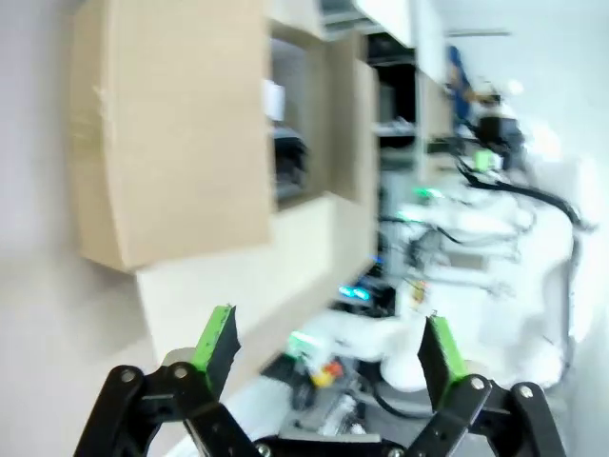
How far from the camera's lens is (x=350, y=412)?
1.17 meters

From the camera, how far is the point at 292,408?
1047 mm

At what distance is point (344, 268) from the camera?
89.0cm

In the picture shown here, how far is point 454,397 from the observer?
3.54 inches

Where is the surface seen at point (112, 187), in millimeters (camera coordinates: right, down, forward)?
(-145, -35, 232)

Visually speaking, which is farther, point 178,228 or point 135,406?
point 178,228

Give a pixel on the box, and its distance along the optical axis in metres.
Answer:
[181,144], 0.279 metres

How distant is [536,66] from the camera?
2259 millimetres

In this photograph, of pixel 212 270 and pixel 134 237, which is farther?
pixel 212 270

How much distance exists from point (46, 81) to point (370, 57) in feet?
8.74

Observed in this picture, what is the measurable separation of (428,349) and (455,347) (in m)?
0.02

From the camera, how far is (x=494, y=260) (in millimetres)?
2658

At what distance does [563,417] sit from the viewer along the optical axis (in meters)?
2.43

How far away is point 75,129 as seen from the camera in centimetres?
25.7

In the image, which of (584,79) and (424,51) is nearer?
(424,51)

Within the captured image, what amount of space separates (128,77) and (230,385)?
1.628ft

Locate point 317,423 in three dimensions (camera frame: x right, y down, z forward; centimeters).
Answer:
(4.5, 68.1, 111.6)

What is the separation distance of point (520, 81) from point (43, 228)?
326.0 cm
